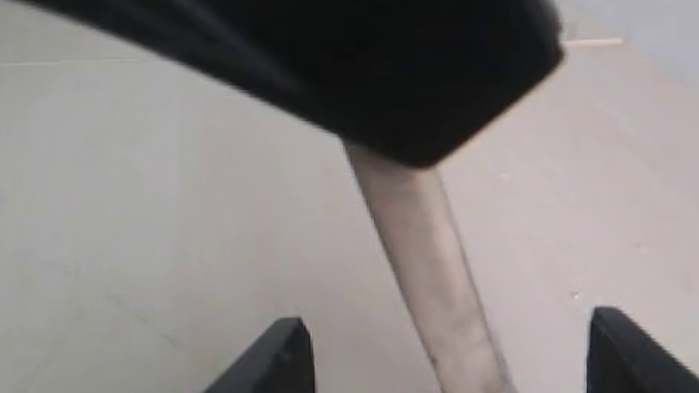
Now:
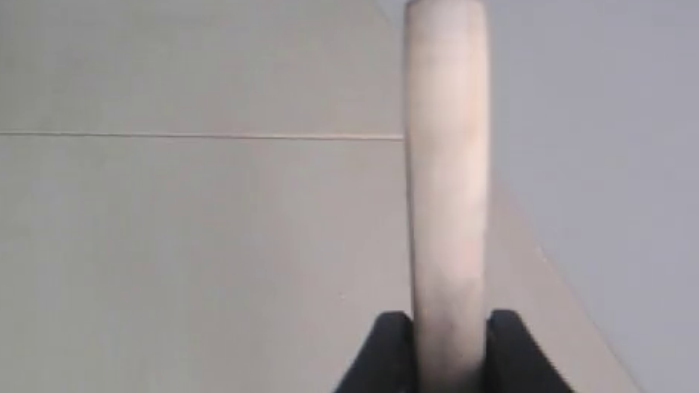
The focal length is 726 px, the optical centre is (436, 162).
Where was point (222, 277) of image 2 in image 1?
[342, 152]
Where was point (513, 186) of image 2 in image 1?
[680, 56]
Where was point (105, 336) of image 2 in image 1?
[209, 205]
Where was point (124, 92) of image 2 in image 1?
hidden
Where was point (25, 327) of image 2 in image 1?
[117, 200]
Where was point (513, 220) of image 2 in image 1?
[687, 93]
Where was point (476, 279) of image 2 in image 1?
moved
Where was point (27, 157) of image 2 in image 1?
[123, 66]
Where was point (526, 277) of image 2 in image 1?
out of view
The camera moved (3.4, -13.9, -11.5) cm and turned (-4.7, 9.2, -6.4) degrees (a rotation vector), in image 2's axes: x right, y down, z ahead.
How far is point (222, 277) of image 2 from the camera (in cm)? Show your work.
Same point in image 1: (342, 152)
Lens distortion: small
Without the rotation = (342, 152) rotated by (4.7, -9.2, 6.4) degrees = (224, 73)
Disparity in y = 73 − 277 = -204 px
Pixels from centre = 73 − 162 = -89 px
Depth = (focal length × move down − pixels from centre × move ahead) ÷ disparity = (726 × (-13.9) − (-89) × (-11.5)) ÷ (-204) = (-10091.4 − 1023.5) ÷ (-204) = -11114.9 ÷ (-204) = 54.5 cm
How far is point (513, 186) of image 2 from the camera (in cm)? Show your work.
Same point in image 1: (680, 56)
Lens distortion: small
Without the rotation = (680, 56) rotated by (4.7, -9.2, 6.4) degrees = (572, 21)
Disparity in y = 21 − 186 = -165 px
Pixels from centre = 21 − 162 = -141 px
Depth = (focal length × move down − pixels from centre × move ahead) ÷ disparity = (726 × (-13.9) − (-141) × (-11.5)) ÷ (-165) = (-10091.4 − 1621.5) ÷ (-165) = -11712.9 ÷ (-165) = 71.0 cm
